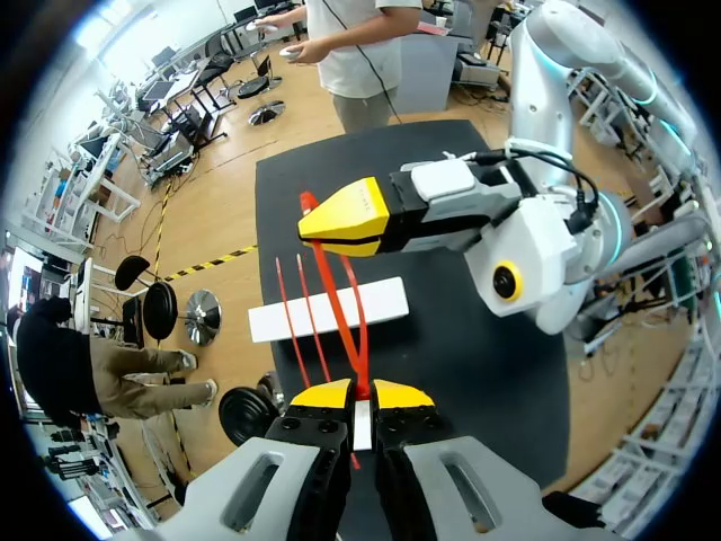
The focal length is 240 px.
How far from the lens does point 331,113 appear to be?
163.8 cm

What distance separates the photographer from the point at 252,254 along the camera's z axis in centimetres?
140.7

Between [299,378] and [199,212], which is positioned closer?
[299,378]

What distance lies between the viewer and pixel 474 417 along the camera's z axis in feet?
1.38

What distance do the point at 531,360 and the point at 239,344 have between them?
1.47 meters

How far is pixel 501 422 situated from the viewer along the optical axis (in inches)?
16.11

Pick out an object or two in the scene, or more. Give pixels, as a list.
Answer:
- thin red plastic tape [336,295]

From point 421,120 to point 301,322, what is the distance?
1.89m

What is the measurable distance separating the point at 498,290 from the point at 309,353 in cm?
41.8

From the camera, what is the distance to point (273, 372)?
4.002 ft

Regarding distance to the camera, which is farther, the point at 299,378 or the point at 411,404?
the point at 299,378

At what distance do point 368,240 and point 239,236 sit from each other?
1.58 metres

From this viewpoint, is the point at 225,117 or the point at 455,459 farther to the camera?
the point at 225,117

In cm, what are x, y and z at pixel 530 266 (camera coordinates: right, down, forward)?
(9.9, -0.7, 12.0)

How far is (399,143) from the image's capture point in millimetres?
583

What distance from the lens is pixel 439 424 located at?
6.3 cm

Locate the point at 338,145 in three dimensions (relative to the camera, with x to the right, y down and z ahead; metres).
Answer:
(-0.077, -0.373, 0.595)

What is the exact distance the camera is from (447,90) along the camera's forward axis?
136.7 centimetres
